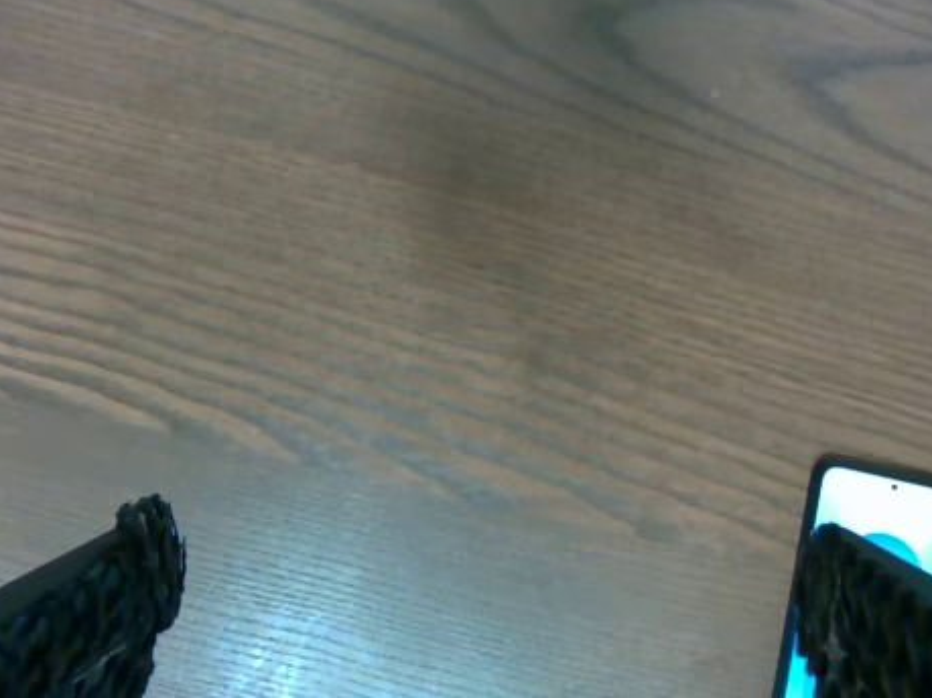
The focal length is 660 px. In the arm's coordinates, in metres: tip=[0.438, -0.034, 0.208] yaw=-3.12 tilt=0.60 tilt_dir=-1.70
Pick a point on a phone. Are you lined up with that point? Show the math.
Phone: at (896, 504)
Spot straight below the gripper: (438, 468)
Offset right in the image ≈ 0.221 m
Offset up in the image ≈ -0.018 m
Image right, in the arm's axes = (cos(yaw), sin(yaw)) = (cos(-3.12), sin(-3.12)) = (-1.000, -0.022)
Image up, in the arm's axes = (-sin(yaw), cos(yaw)) = (0.022, -1.000)
Move = offset right * image right + offset up * image up = 0.221 * (-1.000, -0.022) + (-0.018) * (0.022, -1.000) = (-0.221, 0.013) m
New position = tip + move = (0.438, -0.034) + (-0.221, 0.013) = (0.217, -0.021) m
Distance to move = sqrt((-0.221)^2 + 0.013^2) = 0.221 m
Lined up (within 0.02 m)? 0.221 >= 0.02, so no
